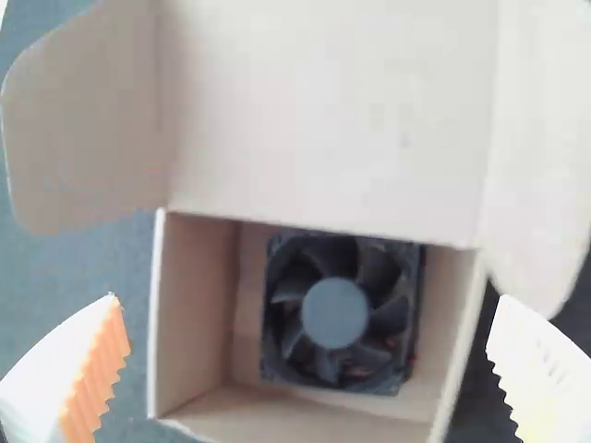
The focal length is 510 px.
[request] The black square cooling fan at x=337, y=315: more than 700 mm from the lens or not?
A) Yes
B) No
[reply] B
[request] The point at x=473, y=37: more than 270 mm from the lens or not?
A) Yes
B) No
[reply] B
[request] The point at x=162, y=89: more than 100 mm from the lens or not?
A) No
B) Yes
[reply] B
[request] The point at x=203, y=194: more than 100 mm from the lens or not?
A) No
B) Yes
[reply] B
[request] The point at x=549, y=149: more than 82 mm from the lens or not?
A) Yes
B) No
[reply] A
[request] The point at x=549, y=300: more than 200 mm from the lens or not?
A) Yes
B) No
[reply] B
